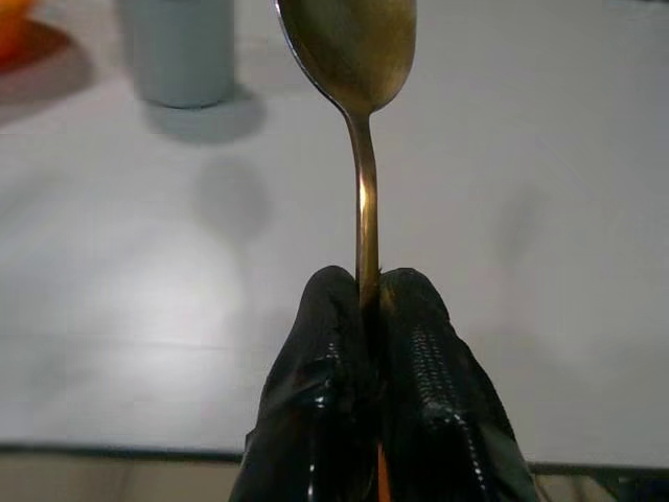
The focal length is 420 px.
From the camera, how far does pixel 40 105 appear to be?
0.274 m

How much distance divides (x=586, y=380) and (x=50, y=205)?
10.89 inches

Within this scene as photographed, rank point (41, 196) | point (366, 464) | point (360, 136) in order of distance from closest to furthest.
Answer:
point (366, 464) < point (360, 136) < point (41, 196)

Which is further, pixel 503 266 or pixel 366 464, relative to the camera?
pixel 503 266

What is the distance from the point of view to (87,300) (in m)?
0.188

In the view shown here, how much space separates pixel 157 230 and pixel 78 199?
0.162ft

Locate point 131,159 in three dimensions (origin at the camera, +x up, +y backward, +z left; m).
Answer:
(0.052, -0.252, 0.122)

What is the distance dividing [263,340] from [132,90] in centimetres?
21.9

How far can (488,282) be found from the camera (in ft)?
0.725

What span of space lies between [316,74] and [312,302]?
2.38 inches

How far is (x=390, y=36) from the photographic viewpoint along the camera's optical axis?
11.4 centimetres

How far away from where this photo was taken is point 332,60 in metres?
0.108

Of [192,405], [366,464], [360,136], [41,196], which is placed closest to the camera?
[366,464]

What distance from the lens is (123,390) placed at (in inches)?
6.46

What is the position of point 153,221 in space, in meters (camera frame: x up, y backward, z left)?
(0.014, -0.223, 0.096)

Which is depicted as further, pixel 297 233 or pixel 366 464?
pixel 297 233

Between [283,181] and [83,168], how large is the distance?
0.114 metres

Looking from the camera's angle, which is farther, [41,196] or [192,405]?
[41,196]

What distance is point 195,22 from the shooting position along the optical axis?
0.252m

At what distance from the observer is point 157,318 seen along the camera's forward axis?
18.6 cm

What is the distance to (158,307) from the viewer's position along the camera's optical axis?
19.0 cm

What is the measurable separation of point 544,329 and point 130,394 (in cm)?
18.7

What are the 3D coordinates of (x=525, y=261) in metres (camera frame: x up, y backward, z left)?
(-0.008, -0.234, -0.105)
